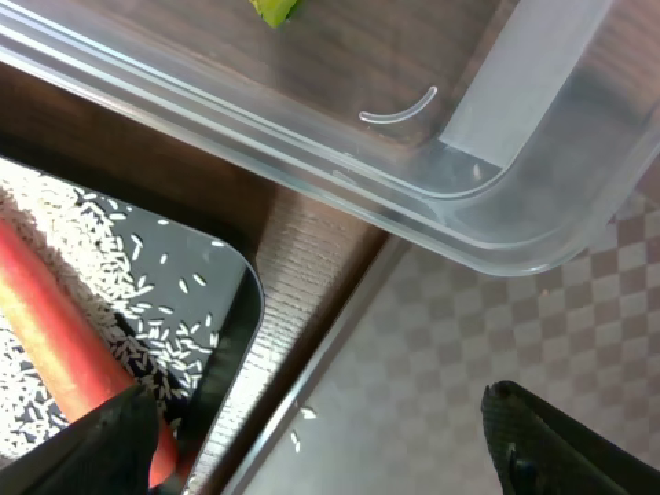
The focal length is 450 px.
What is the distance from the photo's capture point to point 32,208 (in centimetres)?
17.5

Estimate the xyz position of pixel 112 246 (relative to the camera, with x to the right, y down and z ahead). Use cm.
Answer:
(-9.0, 0.0, 18.3)

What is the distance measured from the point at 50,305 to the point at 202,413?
3.30 inches

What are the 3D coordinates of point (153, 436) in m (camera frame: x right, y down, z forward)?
(-0.038, 0.040, 0.094)

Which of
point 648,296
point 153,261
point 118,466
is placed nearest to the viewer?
point 118,466

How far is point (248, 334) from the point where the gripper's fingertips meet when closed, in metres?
0.11

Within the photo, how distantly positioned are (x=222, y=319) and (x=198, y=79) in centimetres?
10.1

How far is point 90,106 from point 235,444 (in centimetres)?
16.9

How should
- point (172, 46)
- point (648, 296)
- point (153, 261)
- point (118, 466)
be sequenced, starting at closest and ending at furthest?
point (118, 466) → point (172, 46) → point (153, 261) → point (648, 296)

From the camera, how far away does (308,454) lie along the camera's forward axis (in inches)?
8.91

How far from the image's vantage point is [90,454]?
68mm

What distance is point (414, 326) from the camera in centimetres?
20.5

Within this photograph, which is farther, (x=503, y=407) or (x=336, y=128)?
(x=336, y=128)

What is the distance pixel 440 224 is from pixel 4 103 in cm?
17.0

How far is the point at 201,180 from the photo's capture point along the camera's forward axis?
0.18 meters

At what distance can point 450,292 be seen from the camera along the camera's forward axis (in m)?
0.20

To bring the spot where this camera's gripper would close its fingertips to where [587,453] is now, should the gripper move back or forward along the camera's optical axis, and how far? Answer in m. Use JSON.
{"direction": "back", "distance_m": 0.031}

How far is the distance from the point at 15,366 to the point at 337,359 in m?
0.15

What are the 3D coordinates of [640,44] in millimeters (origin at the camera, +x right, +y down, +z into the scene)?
(120, -79, 173)

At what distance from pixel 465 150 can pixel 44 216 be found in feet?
0.56

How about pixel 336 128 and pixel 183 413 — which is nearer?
pixel 336 128

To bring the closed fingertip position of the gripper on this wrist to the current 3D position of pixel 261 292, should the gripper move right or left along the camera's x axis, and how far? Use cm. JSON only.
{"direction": "left", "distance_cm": 2.6}

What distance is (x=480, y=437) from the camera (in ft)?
0.75

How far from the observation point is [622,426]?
0.23 m

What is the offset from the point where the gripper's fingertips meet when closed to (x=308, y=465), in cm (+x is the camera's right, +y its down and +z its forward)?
(-0.8, 7.8, 13.4)

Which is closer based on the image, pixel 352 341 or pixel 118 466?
pixel 118 466

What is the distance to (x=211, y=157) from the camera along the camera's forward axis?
0.580ft
